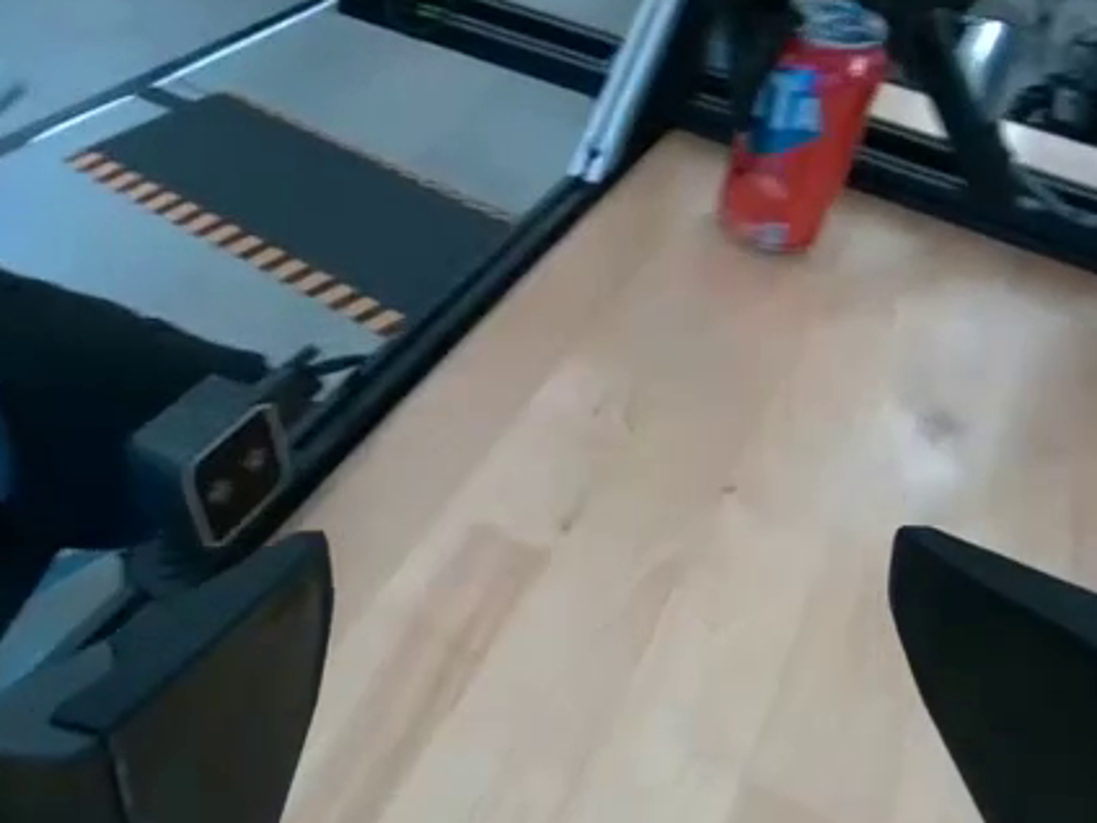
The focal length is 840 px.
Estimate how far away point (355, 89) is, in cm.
226.3
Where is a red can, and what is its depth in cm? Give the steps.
Location: (798, 143)
Endpoints: (755, 101), (854, 146)
Apparent span = √((854 − 755)² + (146 − 101)²) = 109 px
Real span ≈ 6.0 cm
Depth = focal length × real span ÷ apparent span = 840 × 6.0 ÷ 109 = 46.2 cm
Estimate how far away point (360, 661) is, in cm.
29.0
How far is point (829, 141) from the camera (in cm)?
44.5
